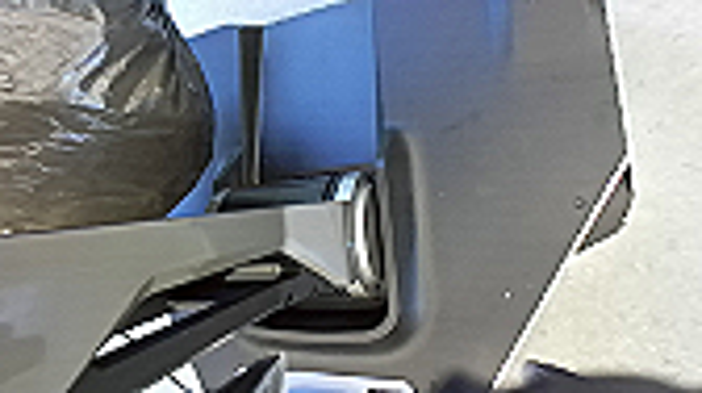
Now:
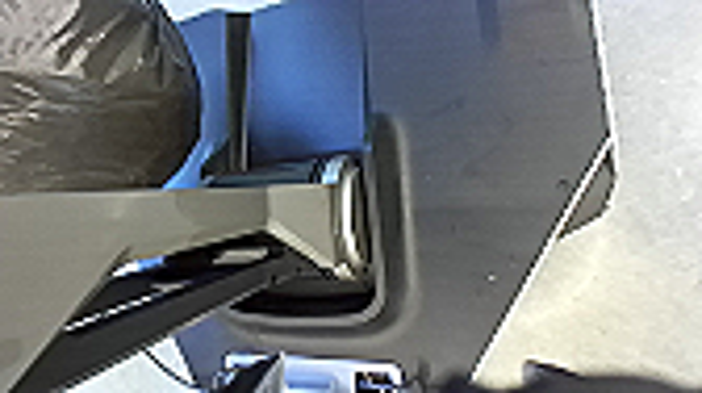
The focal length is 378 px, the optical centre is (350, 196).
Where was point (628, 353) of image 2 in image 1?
[648, 367]
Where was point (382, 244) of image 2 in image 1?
[394, 260]
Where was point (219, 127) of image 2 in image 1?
[232, 141]
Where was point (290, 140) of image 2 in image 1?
[306, 153]
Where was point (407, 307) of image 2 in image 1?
[424, 324]
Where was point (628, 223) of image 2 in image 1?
[648, 238]
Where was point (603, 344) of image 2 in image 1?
[621, 358]
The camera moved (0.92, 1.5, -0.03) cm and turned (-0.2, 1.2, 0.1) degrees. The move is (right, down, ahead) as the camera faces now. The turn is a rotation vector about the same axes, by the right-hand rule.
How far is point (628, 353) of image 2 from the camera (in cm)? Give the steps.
Same point in image 1: (648, 367)
Lens distortion: small
With the camera's turn undone = (648, 367) rotated by (0.2, -1.2, -0.1) degrees = (635, 362)
Parallax in y = 362 − 353 = 9 px, too small to triangulate
Depth ≈ 60.3 cm
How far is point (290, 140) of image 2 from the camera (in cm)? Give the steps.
Same point in image 1: (306, 153)
Lens distortion: small
With the camera's turn undone = (306, 153) rotated by (0.2, -1.2, -0.1) degrees = (298, 152)
Parallax in y = 152 − 140 = 12 px
Pixels from centre = 152 − 196 = -44 px
Depth = (focal length × move down − pixels from centre × move ahead) ÷ parallax = (378 × 1.5 − (-44) × (-0.03)) ÷ 12 = (567 − 1.32) ÷ 12 = 565.68 ÷ 12 = 47.1 cm
